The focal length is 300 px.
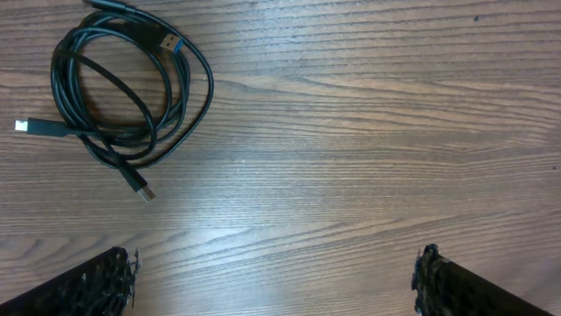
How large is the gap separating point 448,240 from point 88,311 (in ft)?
1.384

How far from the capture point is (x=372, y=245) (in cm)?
37.1

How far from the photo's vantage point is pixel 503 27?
0.296m

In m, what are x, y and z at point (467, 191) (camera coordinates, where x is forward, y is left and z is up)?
(0.366, -0.230, -0.042)

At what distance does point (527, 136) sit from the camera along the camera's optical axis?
1.153ft

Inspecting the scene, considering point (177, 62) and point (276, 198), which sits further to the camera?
point (276, 198)

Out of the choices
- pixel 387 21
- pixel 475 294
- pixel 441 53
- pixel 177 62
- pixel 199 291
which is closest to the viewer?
pixel 475 294

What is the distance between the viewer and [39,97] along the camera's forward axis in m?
0.246

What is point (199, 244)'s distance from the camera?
326 mm

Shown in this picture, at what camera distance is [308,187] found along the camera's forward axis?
0.324 meters

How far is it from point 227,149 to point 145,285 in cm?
18.8

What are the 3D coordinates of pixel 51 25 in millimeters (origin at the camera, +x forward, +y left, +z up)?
(230, 179, 104)

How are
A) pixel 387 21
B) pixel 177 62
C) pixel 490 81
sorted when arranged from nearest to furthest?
pixel 177 62 → pixel 387 21 → pixel 490 81

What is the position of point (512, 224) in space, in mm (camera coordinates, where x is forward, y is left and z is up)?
(401, -314, -91)

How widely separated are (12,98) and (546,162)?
22.56 inches

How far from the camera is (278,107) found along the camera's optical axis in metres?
0.286

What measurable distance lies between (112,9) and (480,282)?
0.277m

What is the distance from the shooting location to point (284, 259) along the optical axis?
1.166 ft

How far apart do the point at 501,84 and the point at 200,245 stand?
1.217 ft

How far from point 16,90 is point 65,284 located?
0.838 feet

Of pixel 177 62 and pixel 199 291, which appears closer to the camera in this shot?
pixel 177 62

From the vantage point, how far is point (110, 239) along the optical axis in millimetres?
305

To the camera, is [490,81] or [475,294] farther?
[490,81]
